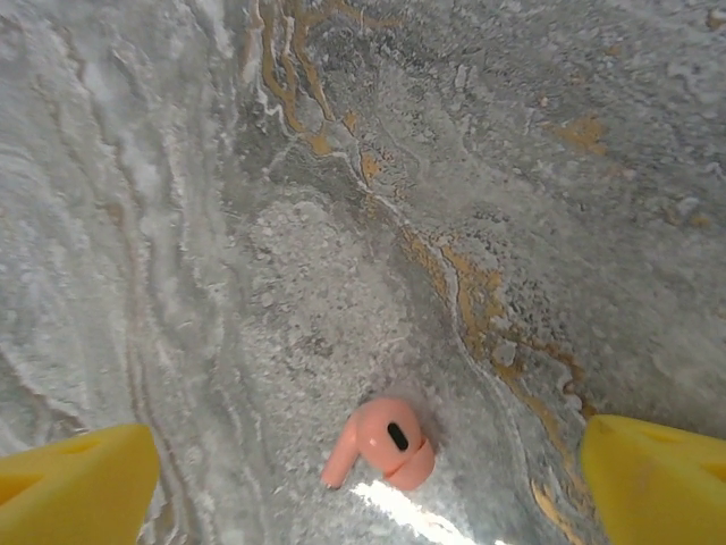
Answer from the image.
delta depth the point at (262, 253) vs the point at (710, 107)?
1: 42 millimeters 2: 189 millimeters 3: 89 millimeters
1
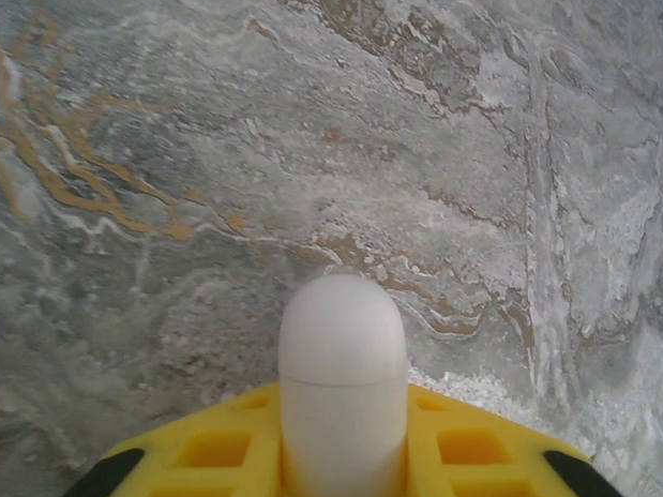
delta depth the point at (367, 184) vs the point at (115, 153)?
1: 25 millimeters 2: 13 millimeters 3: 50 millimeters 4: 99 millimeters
3
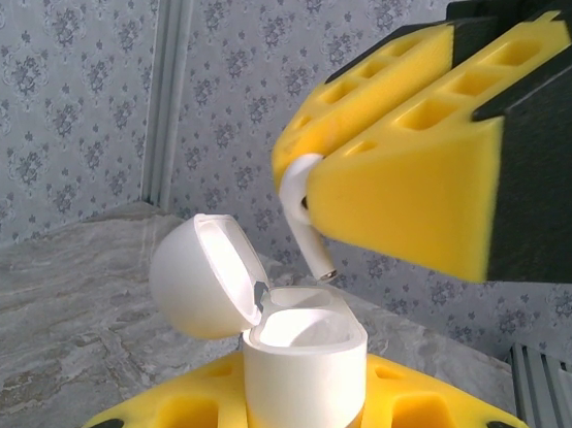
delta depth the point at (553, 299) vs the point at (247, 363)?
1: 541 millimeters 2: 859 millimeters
1
